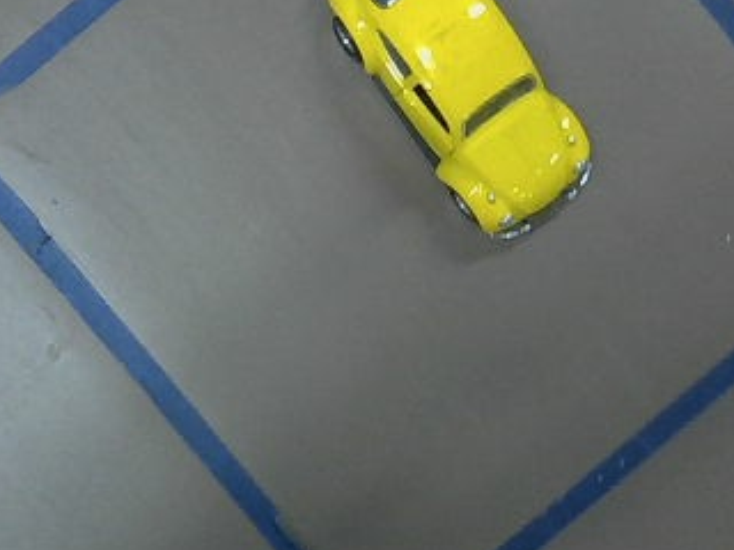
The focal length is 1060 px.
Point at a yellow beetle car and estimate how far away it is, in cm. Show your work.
Pixel: (416, 17)
Opposite edges: (402, 114), (515, 32)
Apparent span = √((515 - 402)² + (114 - 32)²) = 140 px
Physical span ≈ 4.5 cm
Distance = focal length · physical span / apparent span = 1060 · 4.5 / 140 = 34.1 cm
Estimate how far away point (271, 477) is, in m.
0.378
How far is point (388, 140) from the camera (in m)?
0.376
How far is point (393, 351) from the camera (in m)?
0.379
